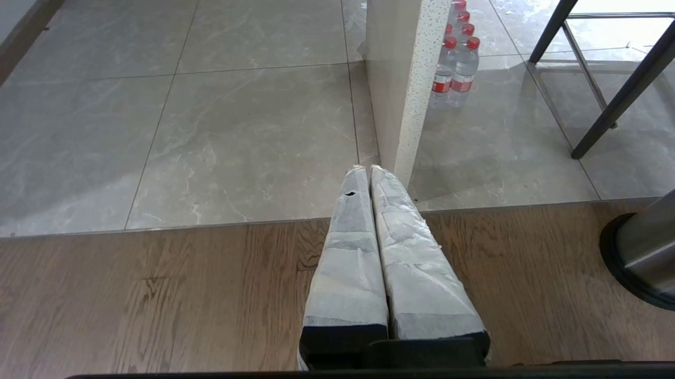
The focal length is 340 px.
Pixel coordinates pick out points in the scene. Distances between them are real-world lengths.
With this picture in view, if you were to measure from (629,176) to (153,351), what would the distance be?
1252 millimetres

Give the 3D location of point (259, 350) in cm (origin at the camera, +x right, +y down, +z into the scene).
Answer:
(-16.2, 32.1, 70.8)

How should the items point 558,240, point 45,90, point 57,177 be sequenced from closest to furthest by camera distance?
1. point 558,240
2. point 57,177
3. point 45,90

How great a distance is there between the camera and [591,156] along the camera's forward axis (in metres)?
0.959

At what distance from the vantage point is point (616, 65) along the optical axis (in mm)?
1170

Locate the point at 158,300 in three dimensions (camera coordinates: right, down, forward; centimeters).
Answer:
(-40.1, 23.6, 76.8)

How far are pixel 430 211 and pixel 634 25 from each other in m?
1.191

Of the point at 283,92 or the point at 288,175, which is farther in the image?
the point at 283,92

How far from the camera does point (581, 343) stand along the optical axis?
2.316ft

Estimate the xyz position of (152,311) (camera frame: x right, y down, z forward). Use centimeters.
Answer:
(-40.9, 25.5, 75.5)

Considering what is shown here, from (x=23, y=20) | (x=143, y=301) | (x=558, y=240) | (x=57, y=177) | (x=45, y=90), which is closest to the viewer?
(x=143, y=301)

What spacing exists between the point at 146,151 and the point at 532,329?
1.096m

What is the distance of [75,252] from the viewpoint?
83.8 cm

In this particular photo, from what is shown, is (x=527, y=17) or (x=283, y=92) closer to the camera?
(x=283, y=92)

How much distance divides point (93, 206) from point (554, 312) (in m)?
1.156

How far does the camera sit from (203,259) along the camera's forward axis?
32.23 inches

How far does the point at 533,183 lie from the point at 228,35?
118.9 cm

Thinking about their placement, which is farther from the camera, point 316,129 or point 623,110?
point 316,129

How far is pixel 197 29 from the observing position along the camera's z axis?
1.353 meters

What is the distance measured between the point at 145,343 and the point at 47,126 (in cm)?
82.4

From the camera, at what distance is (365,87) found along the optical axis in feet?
3.738

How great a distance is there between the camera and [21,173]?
3.200 ft

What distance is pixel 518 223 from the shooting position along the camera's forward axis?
2.803 ft
